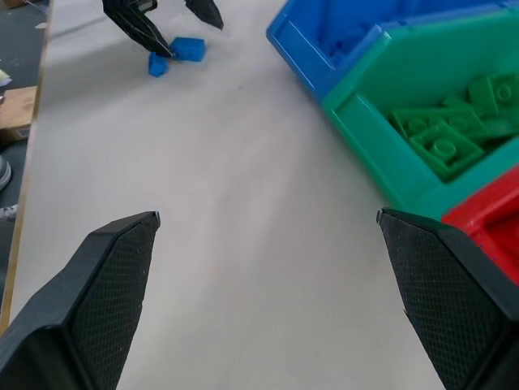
<question>Suppose one were moved onto the camera's line of sight to the other, both keeping their distances. Which of the green block at [449, 153] or the smaller blue block at [188, 49] would be blocked?</question>
<answer>the smaller blue block</answer>
<question>Turn the photo upside down with a half-turn. Is the smaller blue block at [188, 49] then to the right or left of the green block at [449, 153]?</question>
<answer>right</answer>
<question>If a flashlight at the smaller blue block at [188, 49] were aimed straight at the green block at [449, 153], which way across the photo would its beam point, left or right?</question>
<answer>right</answer>
<question>To drag a selection box from the center of the smaller blue block at [188, 49] to the center of the red block at [487, 217] in top-origin pixel coordinates, would the y displacement be negative or positive?</question>
<answer>positive</answer>
<question>Cropping away the lower part of the picture bit by bit, which of the green block at [449, 153] or the smaller blue block at [188, 49] is the last to remain?</question>
<answer>the smaller blue block</answer>
